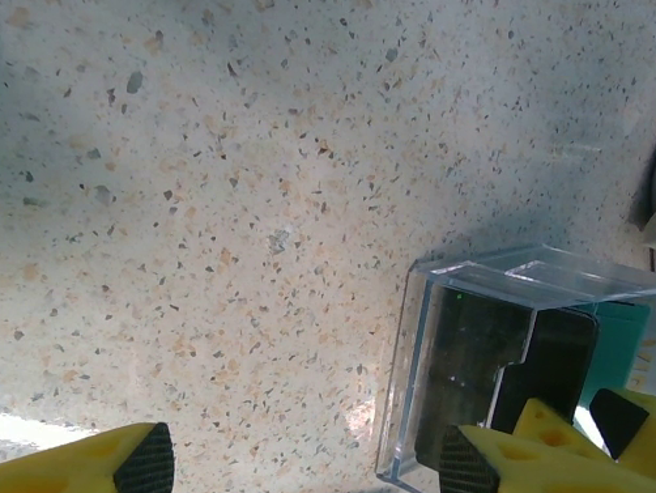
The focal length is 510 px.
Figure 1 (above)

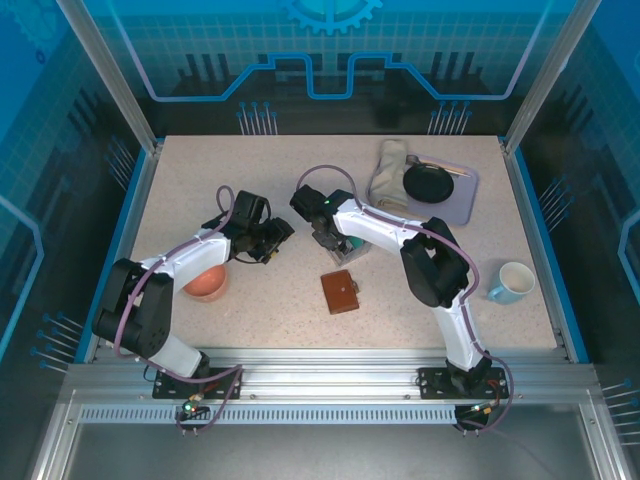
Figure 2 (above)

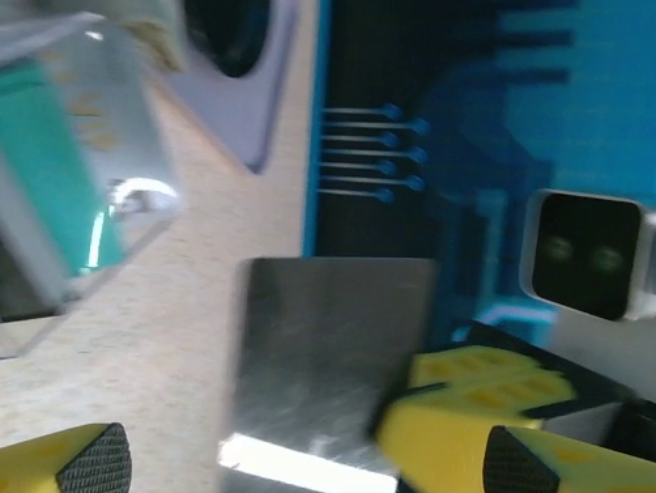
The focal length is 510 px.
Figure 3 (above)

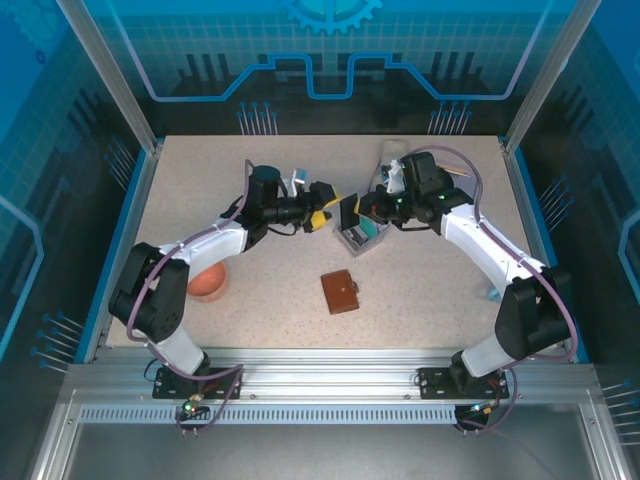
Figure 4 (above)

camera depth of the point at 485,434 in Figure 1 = 8.3 cm
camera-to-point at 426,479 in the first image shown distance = 26.2 cm
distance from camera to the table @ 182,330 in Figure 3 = 40.1 cm
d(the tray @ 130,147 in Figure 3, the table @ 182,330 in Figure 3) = 21.0 cm
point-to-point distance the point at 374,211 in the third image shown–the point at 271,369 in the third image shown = 61.1 cm
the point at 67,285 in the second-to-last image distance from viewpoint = 20.0 cm
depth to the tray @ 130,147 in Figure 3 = 22.6 cm
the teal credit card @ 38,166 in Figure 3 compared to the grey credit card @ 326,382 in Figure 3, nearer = the grey credit card
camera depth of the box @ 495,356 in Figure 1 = 19.7 cm
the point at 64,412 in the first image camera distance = 13.5 cm
